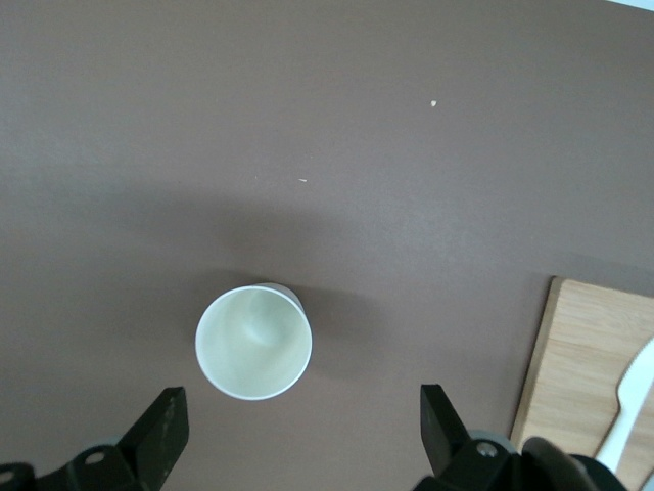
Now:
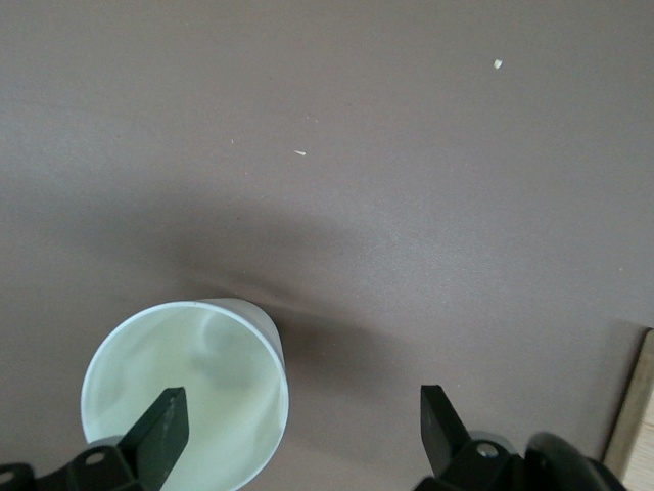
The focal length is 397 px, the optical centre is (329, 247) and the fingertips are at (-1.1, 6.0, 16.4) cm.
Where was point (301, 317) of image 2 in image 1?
[315, 290]
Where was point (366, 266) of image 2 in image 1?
[355, 252]
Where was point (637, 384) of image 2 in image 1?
[546, 314]
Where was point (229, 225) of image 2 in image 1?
[259, 233]
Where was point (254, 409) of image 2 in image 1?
[290, 351]
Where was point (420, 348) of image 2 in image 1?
[397, 304]
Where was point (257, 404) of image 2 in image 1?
[292, 348]
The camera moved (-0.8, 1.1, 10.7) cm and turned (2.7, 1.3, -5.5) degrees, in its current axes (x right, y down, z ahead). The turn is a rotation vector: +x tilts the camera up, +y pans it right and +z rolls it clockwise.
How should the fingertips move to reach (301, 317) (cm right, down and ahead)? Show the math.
Same point in image 1: (315, 290)
Lens distortion: small, but the shift is too small to rely on once the turn is undone
Depth by eye ≈ 22.4 cm
Right of the camera = (x − centre x) × depth ÷ focal length = (301 − 329) × 22.4 ÷ 397 = -1.6 cm
Down from the camera = (y − centre y) × depth ÷ focal length = (317 − 247) × 22.4 ÷ 397 = 3.9 cm
From the fingertips = (right, down, depth) − fingertips = (-1.6, 3.9, 22.4) − (-1.1, 6.0, 16.4) = (-0.5, -2.1, 6.0) cm
Is that point where the fingertips would close? no
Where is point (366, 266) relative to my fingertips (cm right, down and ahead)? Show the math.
Same point in image 1: (355, 252)
Lens distortion: small
Corrected for the turn = (355, 252) rotated by (-2.7, -1.3, 5.5) degrees = (345, 273)
Shift in x = 345 − 366 = -21 px
Pixels from centre = 345 − 329 = 16 px
Depth = (focal length × move right − pixels from centre × move ahead) ÷ shift = (397 × (-0.8) − 16 × 10.7) ÷ (-21) = (-317.6 − 171.2) ÷ (-21) = -488.8 ÷ (-21) = 23.3 cm
Right of the camera = (x − centre x) × depth ÷ focal length = (366 − 329) × 23.3 ÷ 397 = 2.2 cm
Down from the camera = (y − centre y) × depth ÷ focal length = (266 − 247) × 23.3 ÷ 397 = 1.1 cm
From the fingertips = (right, down, depth) − fingertips = (2.2, 1.1, 23.3) − (-1.1, 6.0, 16.4) = (3.3, -4.9, 6.9) cm
Is that point where the fingertips would close? no
